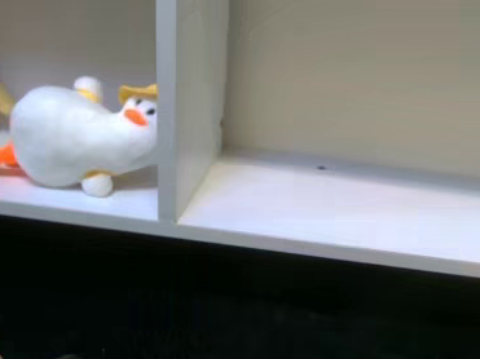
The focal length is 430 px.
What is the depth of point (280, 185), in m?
0.403
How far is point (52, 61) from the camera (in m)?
0.407
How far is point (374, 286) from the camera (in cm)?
42.5
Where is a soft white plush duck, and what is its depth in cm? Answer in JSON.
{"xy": [82, 143], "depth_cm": 30.6}
